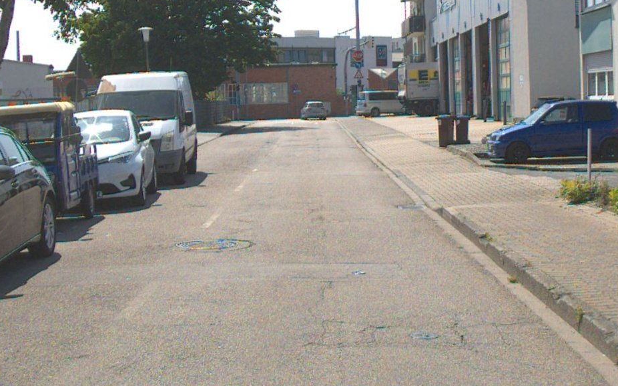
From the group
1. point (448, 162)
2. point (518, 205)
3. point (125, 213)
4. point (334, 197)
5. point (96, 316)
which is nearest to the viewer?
point (96, 316)

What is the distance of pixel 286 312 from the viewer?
8.11 m

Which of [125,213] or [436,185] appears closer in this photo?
[125,213]

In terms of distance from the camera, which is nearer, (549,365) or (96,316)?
(549,365)

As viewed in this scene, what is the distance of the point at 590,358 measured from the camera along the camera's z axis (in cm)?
654

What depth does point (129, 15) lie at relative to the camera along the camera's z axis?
64.4 metres

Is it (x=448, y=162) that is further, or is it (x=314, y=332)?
(x=448, y=162)

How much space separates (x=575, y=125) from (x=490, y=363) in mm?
19421

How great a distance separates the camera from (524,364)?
6.48m

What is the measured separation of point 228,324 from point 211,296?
1.34 meters

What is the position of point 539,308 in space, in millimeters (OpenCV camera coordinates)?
(1763, 838, 8262)

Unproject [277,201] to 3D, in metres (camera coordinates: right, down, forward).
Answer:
(-0.51, 0.13, 18.15)

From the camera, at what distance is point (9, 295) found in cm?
930

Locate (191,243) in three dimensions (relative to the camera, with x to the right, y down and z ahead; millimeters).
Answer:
(-1346, 547, 12435)

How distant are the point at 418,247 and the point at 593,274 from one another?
335 centimetres

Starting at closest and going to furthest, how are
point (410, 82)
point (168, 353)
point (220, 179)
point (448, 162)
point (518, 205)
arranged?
point (168, 353) → point (518, 205) → point (220, 179) → point (448, 162) → point (410, 82)

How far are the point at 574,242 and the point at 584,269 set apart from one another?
1834mm

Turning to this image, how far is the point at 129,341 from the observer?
7289mm

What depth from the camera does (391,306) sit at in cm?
836

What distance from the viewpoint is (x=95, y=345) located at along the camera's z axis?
7.15 meters

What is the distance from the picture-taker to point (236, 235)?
13.1 metres

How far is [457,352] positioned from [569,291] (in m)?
1.76

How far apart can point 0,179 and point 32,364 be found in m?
3.61
